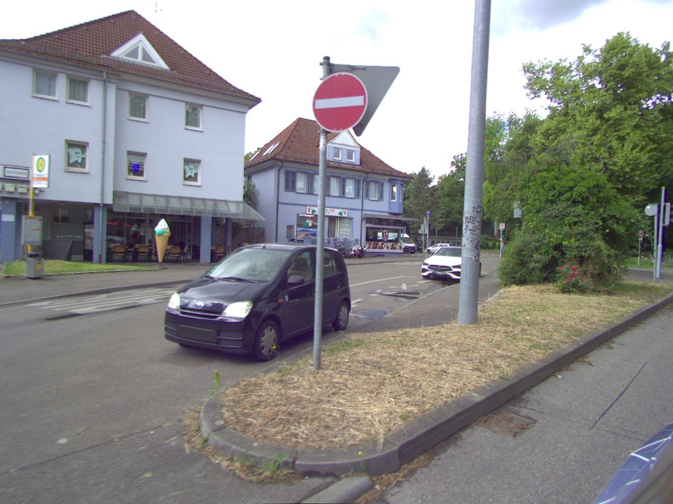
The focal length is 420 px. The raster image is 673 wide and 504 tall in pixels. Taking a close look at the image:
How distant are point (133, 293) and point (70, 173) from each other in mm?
10574

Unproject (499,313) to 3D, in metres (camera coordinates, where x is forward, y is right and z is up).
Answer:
(7.98, 3.00, -1.11)

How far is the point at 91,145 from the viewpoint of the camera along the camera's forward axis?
18425 millimetres

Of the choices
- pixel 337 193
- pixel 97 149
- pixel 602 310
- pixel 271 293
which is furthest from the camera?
pixel 337 193

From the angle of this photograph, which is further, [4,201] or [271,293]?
[4,201]

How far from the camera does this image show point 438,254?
19119mm

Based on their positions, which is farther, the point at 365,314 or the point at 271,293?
the point at 365,314

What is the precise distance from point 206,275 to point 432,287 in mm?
10122

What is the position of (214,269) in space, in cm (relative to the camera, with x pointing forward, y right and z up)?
(613, -182, -26)

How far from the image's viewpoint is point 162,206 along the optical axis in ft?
67.9

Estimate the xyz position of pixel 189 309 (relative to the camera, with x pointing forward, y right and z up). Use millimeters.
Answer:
(5254, -1898, -712)

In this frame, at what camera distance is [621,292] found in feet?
38.6

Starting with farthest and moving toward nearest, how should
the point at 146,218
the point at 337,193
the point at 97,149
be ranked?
the point at 337,193
the point at 146,218
the point at 97,149

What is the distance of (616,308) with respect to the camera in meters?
9.20

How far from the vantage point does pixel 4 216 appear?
16933 millimetres

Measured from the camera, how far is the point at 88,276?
42.3 feet

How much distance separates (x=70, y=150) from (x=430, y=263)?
16834mm

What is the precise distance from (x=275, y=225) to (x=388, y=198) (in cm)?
1158

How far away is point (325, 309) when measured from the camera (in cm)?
673

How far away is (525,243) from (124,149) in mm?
18142

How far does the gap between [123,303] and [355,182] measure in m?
28.8

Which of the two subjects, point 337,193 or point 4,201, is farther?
point 337,193

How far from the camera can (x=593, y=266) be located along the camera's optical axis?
11877 millimetres
